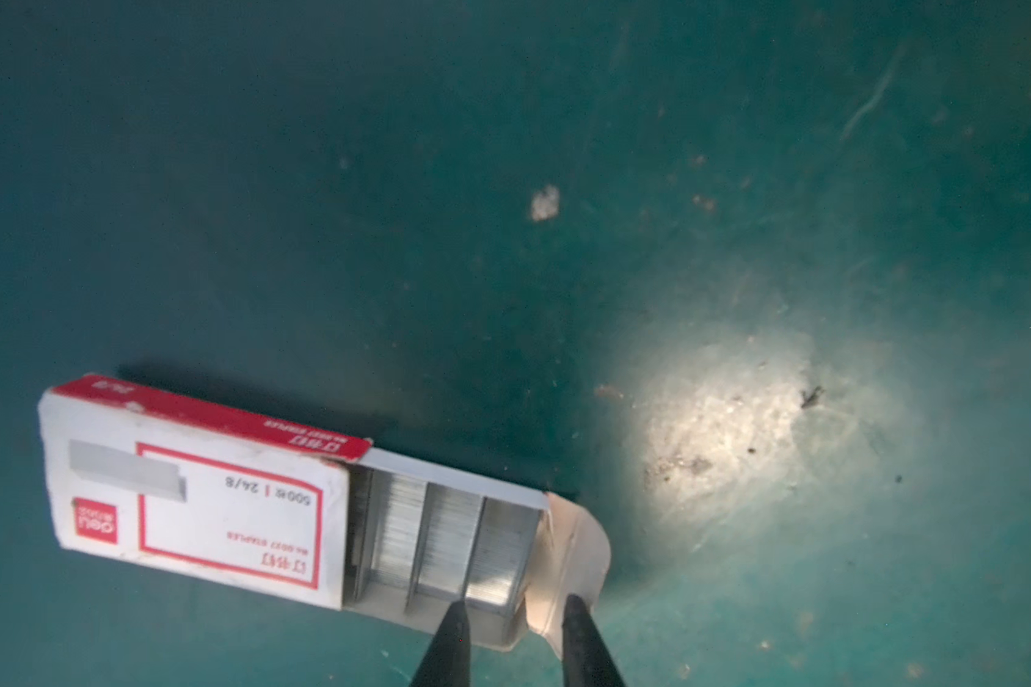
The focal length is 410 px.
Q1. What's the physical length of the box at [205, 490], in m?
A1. 0.130 meters

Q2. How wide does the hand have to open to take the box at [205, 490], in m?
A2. 0.041 meters

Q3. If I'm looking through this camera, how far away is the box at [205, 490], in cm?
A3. 9.4 centimeters

